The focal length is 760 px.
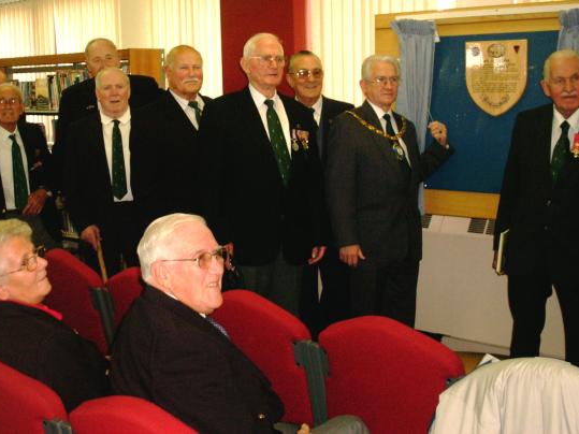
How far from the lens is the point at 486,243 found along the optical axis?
4.46 metres

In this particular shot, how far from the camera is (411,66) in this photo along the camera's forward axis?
4559mm

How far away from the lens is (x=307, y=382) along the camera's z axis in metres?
2.35

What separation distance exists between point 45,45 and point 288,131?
6894 millimetres

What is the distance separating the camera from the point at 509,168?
3.58m

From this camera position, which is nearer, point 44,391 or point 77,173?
point 44,391

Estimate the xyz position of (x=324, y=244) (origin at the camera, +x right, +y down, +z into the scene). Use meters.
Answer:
(0.18, 0.14, 3.85)

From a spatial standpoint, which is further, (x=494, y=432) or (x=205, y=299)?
(x=205, y=299)

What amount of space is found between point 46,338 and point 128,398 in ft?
1.99

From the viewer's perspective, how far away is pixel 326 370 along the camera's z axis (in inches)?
90.0

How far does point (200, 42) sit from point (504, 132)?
404cm

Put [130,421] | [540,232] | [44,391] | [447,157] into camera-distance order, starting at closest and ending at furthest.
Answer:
[130,421] < [44,391] < [540,232] < [447,157]

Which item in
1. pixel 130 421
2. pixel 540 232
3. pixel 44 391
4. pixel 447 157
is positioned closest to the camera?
pixel 130 421

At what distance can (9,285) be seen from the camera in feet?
8.03

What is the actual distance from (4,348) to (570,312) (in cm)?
250

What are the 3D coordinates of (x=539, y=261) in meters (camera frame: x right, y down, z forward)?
(1.14, 0.20, 3.48)

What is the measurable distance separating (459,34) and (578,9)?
711 millimetres

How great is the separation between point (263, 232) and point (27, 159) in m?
2.24

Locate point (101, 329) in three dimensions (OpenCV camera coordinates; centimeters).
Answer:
(-80, 48, 321)

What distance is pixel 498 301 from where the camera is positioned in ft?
14.7

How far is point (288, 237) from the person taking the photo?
369cm

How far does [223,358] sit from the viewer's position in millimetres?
1911
